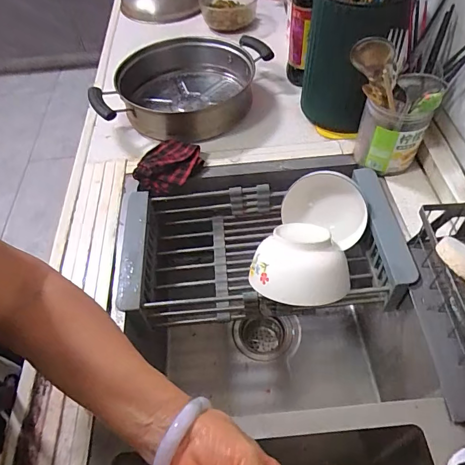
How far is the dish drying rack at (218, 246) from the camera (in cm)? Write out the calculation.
Edge pixels: (118, 278), (412, 255)
Physical span ≈ 45.2 cm
Span in the image = √((412 - 118)² + (278 - 255)²) = 295 px
Focal length ≈ 390 px
Distance = focal length × physical span / span in the image = 390 × 45.2 / 295 = 59.8 cm
